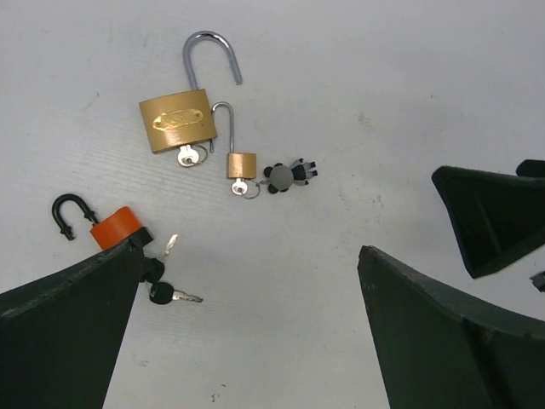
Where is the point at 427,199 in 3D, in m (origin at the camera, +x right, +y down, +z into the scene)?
(0.190, -0.006, 0.459)

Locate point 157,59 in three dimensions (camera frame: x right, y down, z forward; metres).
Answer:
(-0.117, -0.148, 0.371)

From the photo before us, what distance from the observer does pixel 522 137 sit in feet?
1.649

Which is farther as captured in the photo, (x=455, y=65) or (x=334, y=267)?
(x=455, y=65)

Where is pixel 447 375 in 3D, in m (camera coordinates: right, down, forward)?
(0.037, 0.036, 0.079)

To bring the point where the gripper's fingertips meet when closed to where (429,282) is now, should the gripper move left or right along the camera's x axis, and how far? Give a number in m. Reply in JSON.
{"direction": "right", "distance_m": 0.053}

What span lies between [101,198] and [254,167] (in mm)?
155

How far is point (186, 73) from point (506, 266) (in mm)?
324

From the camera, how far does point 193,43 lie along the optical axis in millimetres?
382

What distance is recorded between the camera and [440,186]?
249mm

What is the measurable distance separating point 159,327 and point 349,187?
0.846ft

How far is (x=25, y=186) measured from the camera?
0.337m

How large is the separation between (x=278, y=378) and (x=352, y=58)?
0.374 meters

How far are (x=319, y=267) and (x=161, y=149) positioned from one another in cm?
21.4

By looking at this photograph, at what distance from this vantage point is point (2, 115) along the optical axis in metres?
0.332

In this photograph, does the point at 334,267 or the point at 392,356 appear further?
the point at 334,267

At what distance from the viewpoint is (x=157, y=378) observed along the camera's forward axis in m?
0.368

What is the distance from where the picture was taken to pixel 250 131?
1.307 feet

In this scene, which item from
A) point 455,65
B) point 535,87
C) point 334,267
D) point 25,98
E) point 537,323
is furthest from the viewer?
point 535,87

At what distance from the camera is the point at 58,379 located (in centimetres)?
8.9

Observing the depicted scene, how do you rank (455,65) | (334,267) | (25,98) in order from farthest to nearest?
(455,65), (334,267), (25,98)

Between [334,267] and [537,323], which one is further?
[334,267]

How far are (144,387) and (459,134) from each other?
471 mm

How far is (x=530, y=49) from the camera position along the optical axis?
1.668 feet

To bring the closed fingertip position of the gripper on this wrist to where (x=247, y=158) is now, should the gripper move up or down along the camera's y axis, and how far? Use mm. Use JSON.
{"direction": "up", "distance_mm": 66}

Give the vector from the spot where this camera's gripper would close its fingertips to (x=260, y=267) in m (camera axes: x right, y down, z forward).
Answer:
(-0.004, 0.050, 0.251)

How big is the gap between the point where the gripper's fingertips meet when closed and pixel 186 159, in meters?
0.246
